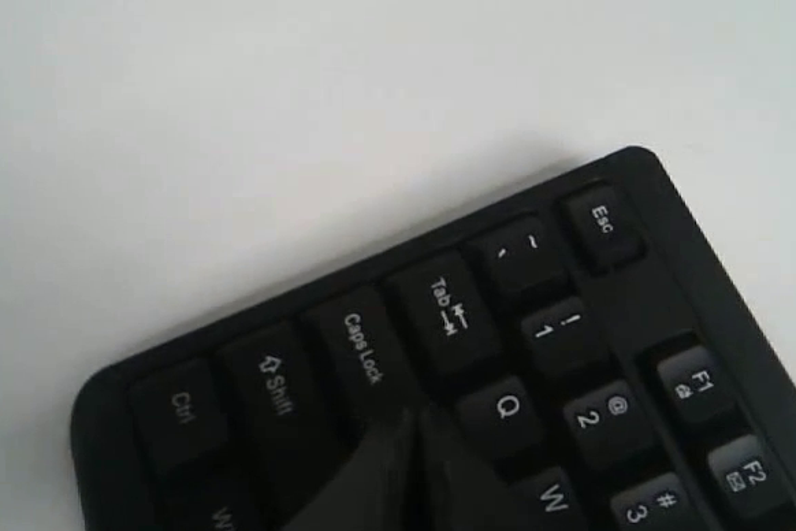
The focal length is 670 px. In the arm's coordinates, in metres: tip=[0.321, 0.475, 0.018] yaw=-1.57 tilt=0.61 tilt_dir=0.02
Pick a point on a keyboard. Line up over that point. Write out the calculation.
Keyboard: at (588, 342)
Spot straight below the gripper: (412, 489)
Error right in the picture ≈ 0.034 m
Error up in the picture ≈ 0.029 m
Picture right, in the arm's axes = (cos(yaw), sin(yaw)) = (cos(-1.57), sin(-1.57)) = (0.001, -1.000)
Picture up, in the arm's axes = (-sin(yaw), cos(yaw)) = (1.000, 0.001)
Move = error right * picture right + error up * picture up = 0.034 * (0.001, -1.000) + 0.029 * (1.000, 0.001) = (0.029, -0.034) m
New position = tip + move = (0.321, 0.475) + (0.029, -0.034) = (0.350, 0.441) m
Length of the move = sqrt(0.029^2 + (-0.034)^2) = 0.045 m
Lined up before the move (within 0.02 m)? 0.045 >= 0.02, so no
